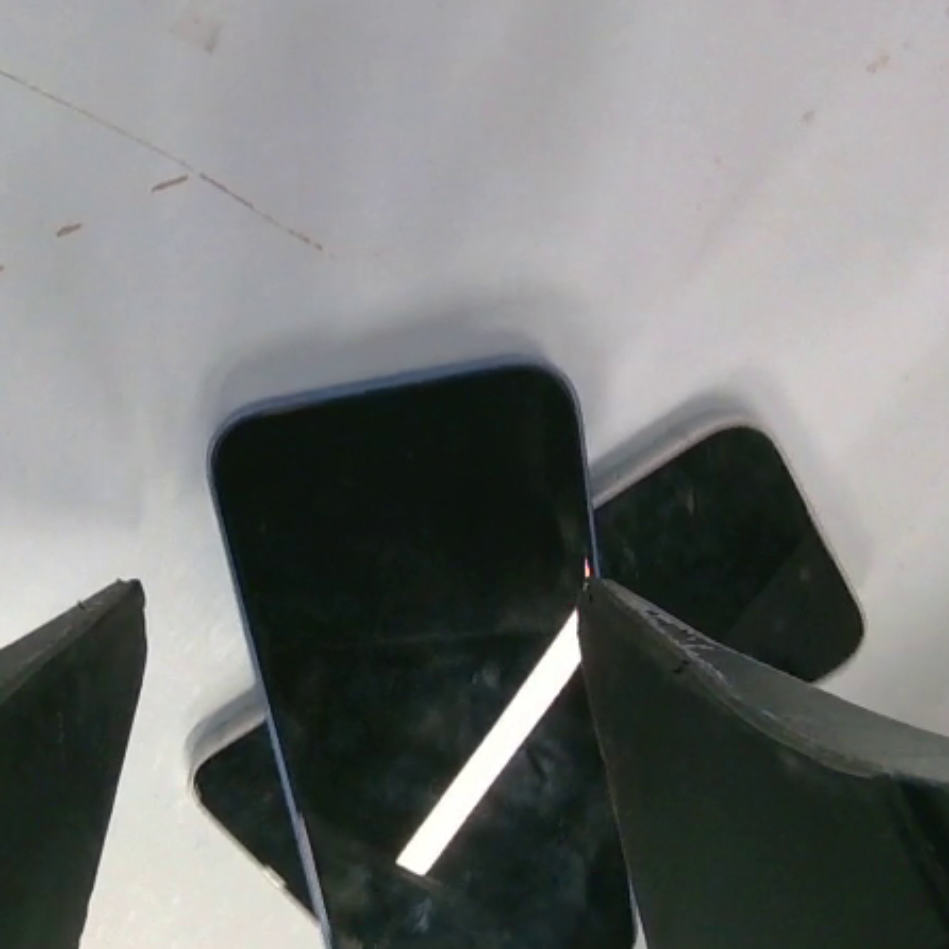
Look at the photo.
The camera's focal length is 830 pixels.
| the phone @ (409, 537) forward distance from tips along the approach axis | 0.7 in |
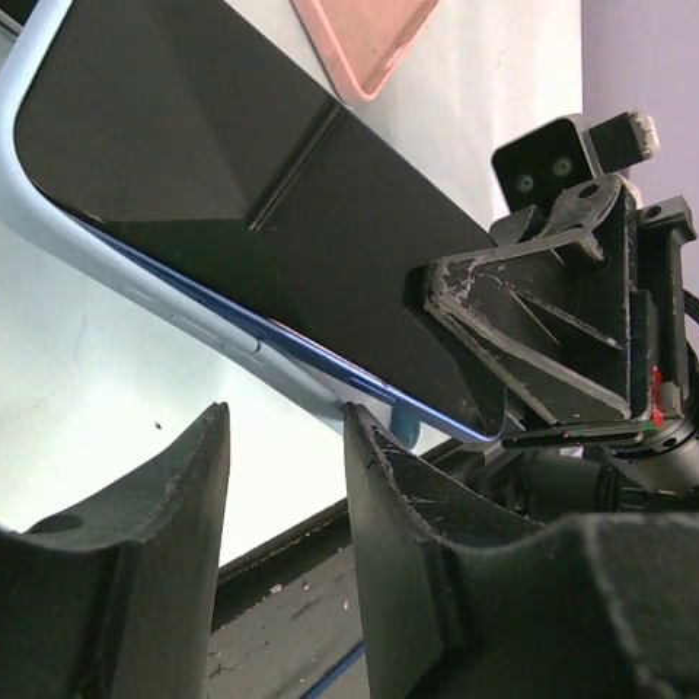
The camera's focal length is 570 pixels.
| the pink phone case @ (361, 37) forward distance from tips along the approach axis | 8.7 in |
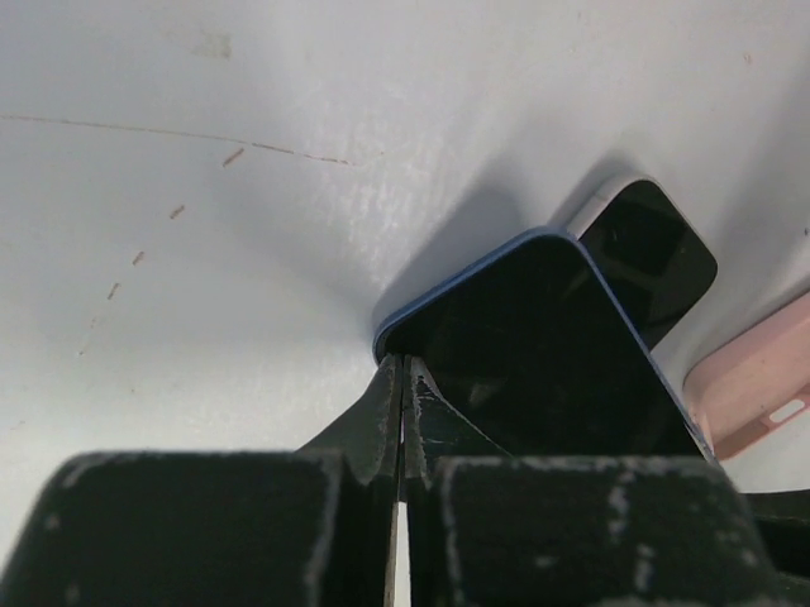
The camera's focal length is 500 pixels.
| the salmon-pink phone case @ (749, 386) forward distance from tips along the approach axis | 1.8 in |
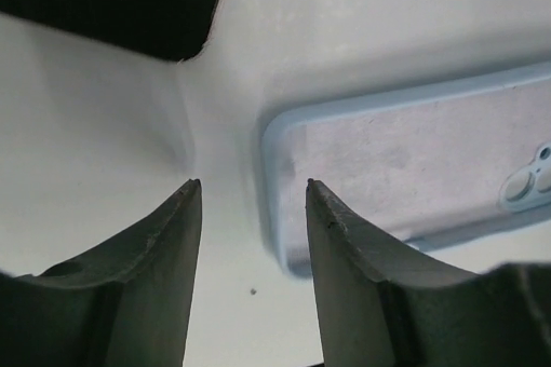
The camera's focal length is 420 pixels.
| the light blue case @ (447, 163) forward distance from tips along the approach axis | 1.1 in |
